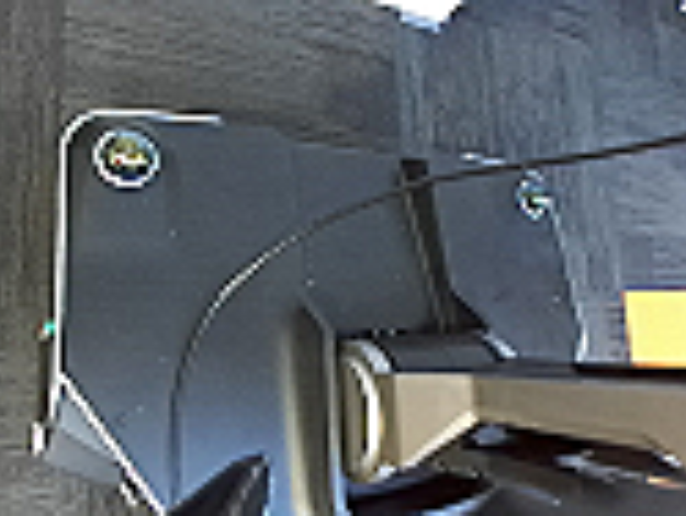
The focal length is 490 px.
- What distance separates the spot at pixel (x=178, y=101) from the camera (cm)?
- 77.7 cm
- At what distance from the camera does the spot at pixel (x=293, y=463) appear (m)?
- 0.446 m
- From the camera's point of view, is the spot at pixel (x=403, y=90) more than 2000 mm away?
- no
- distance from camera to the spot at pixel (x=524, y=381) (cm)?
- 30.9 cm
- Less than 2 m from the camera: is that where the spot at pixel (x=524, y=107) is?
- yes
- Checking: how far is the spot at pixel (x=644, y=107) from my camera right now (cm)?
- 142.8 cm
